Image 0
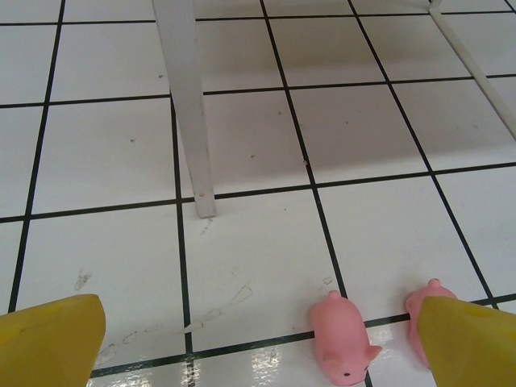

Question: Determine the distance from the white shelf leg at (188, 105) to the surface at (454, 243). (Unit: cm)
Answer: Just about 21.0 centimeters.

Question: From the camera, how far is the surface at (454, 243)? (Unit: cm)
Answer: The camera is 22.9 centimeters from the surface at (454, 243).

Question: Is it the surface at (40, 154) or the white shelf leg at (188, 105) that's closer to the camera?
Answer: The white shelf leg at (188, 105) sits closer.

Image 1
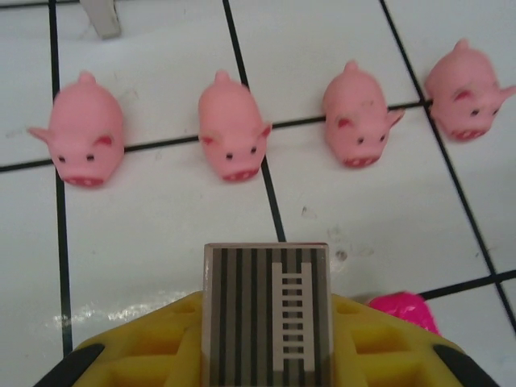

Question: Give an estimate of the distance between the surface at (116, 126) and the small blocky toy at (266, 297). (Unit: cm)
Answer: My estimate is 11.7 centimeters.

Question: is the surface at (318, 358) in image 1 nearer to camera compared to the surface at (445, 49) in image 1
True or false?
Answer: True

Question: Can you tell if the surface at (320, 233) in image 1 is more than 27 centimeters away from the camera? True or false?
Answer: False

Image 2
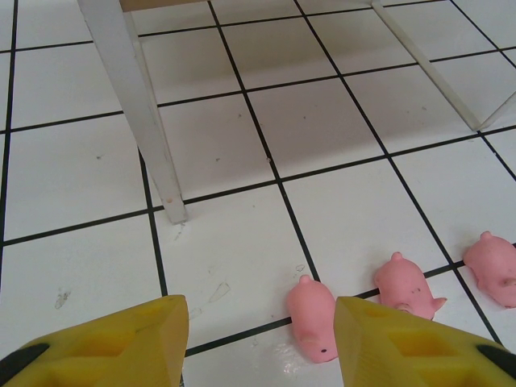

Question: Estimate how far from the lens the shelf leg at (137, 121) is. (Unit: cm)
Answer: 13.8 centimeters or so.

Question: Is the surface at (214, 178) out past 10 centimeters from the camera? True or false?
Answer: True

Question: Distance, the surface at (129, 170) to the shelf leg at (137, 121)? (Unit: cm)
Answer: 12.0 centimeters or so.

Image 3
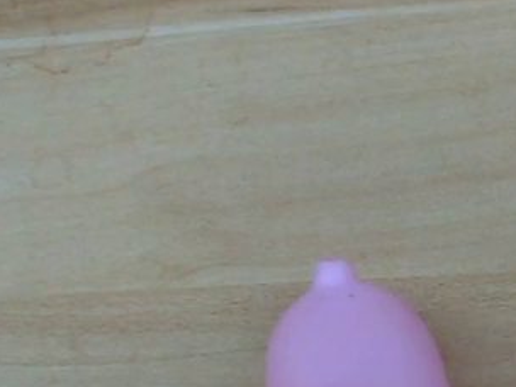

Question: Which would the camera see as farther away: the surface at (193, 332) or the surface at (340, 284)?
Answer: The surface at (193, 332) is farther.

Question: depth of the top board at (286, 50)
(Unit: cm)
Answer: The top board at (286, 50) sits about 16.3 centimeters away.

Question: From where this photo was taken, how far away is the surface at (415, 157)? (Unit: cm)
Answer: I'd say 14.3 centimeters.

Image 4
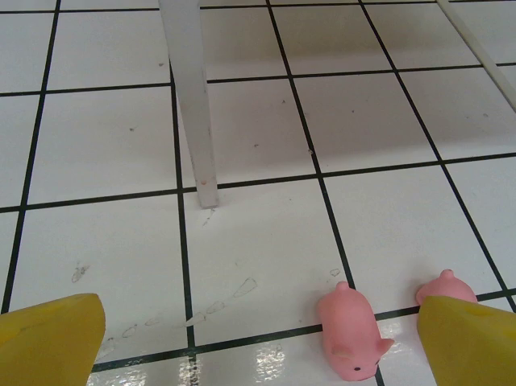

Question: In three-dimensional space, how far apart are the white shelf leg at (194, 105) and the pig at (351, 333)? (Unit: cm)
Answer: I get 13.3 centimeters.

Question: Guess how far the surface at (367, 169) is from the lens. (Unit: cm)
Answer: I'd estimate 23.8 centimeters.

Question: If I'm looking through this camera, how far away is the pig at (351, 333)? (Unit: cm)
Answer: 16.1 centimeters, roughly.

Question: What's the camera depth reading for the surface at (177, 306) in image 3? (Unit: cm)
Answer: Close to 13.6 centimeters.

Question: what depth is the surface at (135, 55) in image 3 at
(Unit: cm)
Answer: Looks like 17.1 centimeters.

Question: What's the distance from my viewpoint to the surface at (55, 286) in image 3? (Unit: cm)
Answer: Roughly 14.3 centimeters from the viewpoint.

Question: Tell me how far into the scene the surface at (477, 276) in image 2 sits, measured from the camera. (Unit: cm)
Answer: Estimated at 21.8 centimeters.

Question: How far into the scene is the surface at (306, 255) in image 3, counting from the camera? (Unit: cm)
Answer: 13.6 centimeters or so.

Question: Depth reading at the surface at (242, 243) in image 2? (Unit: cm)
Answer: 22.6 centimeters from the camera.

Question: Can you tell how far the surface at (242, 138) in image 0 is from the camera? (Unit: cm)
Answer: 25.5 centimeters, roughly.

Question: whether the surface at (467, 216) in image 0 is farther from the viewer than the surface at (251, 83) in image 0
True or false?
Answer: False

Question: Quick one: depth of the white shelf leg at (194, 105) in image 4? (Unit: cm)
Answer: The depth is 13.0 centimeters.

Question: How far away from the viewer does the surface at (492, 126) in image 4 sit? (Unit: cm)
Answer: 26.9 centimeters or so.

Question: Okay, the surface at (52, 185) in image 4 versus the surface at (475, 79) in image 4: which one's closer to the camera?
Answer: The surface at (52, 185) in image 4, by the look of it.

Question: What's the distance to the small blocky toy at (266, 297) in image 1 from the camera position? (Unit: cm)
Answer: Somewhere near 6.4 centimeters.

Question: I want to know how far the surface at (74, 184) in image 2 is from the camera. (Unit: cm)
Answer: That's 23.8 centimeters.

